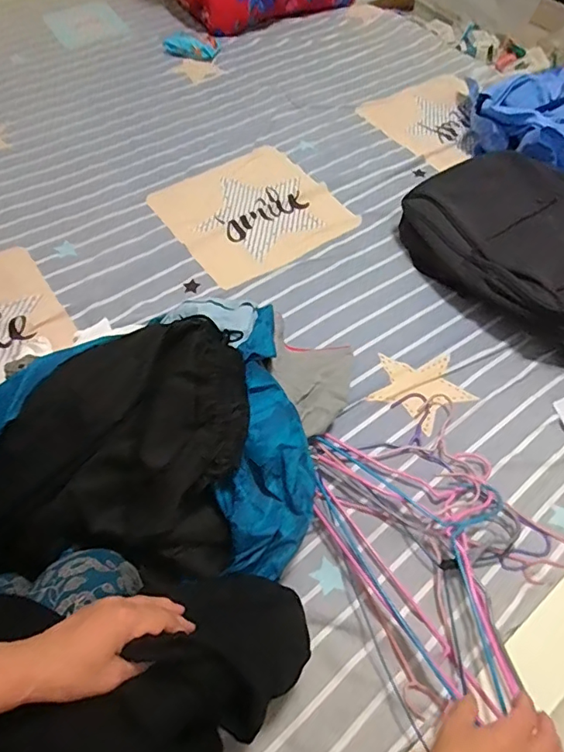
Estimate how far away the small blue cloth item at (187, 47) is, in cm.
140.3
